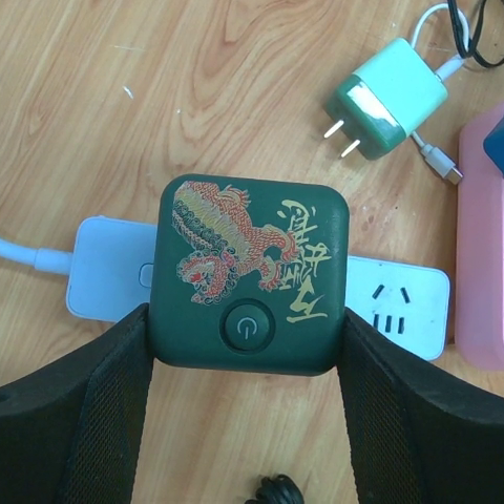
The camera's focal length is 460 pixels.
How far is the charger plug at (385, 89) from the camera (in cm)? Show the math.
Physical span ≈ 3.9 cm
Edge pixels: (364, 64), (417, 127)
Span in the image = sqrt((417 - 364)^2 + (127 - 64)^2) = 82 px
Depth = focal length * physical span / span in the image = 460 * 3.9 / 82 = 21.9 cm
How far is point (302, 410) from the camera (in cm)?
23.0
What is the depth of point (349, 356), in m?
0.120
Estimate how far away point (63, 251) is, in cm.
21.6
